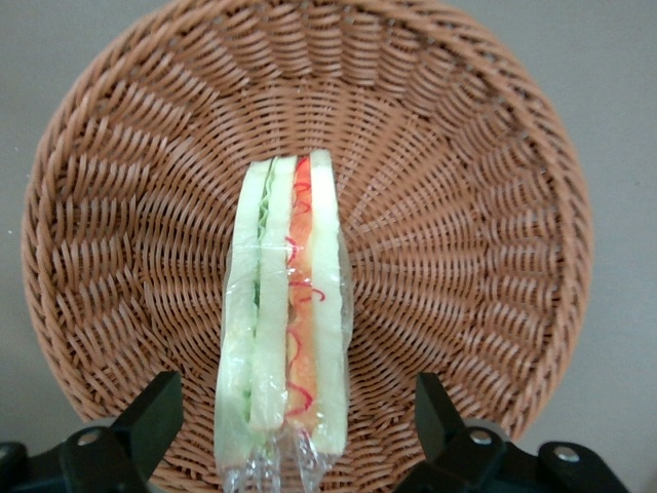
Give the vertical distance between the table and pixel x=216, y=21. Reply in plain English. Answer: Its height is 5.1 centimetres.
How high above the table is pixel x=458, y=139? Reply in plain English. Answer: It's 2.1 centimetres up.
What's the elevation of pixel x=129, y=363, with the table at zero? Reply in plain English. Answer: Its height is 3.0 centimetres.
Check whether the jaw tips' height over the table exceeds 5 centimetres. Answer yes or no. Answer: Yes
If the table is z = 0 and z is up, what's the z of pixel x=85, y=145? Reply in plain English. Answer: It's 4.8 centimetres up.
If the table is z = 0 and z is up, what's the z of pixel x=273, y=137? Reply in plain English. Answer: Its height is 1.9 centimetres.
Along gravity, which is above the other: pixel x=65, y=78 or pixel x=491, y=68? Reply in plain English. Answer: Pixel x=491, y=68 is higher.
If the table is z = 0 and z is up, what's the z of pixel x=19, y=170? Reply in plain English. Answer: It's 0.0 centimetres up.
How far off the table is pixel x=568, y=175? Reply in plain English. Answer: Its height is 6.0 centimetres.
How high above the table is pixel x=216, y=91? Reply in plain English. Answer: It's 1.8 centimetres up.
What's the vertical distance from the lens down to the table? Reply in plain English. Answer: It's 25.6 centimetres up.
